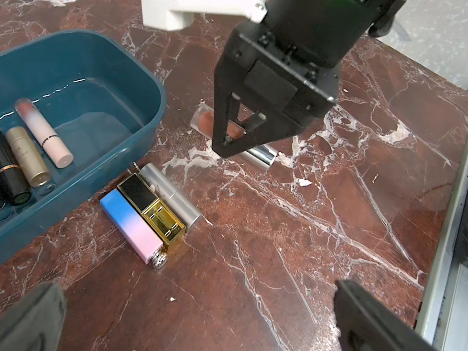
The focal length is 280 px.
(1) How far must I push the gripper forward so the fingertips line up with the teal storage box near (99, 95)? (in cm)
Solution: about 27.9 centimeters
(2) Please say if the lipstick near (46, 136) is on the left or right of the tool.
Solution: left
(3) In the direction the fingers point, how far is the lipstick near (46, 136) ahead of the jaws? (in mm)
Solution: about 198 millimeters
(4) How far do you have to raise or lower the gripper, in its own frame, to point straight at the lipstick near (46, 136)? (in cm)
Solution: down by 4.2 centimeters
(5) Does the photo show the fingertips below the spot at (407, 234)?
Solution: yes
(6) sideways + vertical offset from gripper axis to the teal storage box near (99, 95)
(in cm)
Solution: left by 12.2 centimeters / down by 2.7 centimeters
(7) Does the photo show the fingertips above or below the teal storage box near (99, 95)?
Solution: below
